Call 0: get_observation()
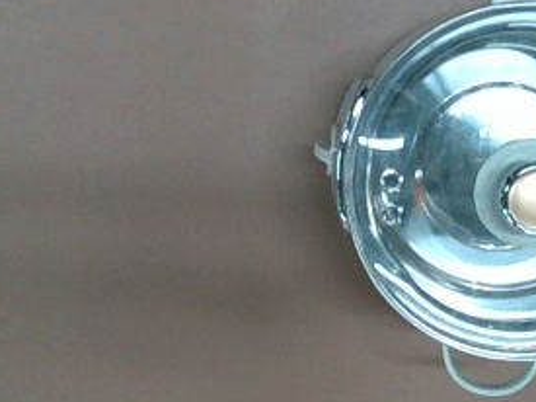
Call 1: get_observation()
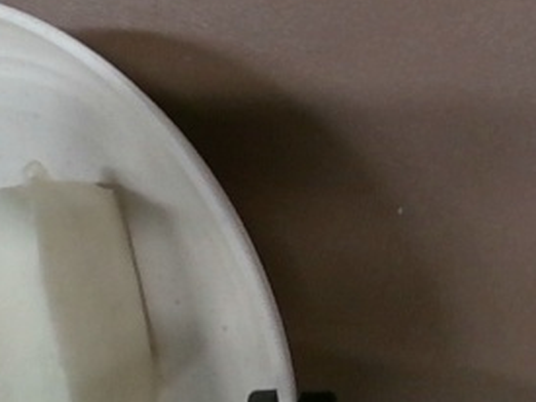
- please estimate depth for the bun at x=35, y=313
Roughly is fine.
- 7 inches
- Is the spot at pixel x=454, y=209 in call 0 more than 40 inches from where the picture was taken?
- no
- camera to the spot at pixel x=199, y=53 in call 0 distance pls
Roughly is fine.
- 25 inches
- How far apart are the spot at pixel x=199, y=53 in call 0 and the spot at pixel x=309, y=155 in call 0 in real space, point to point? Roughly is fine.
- 5 inches
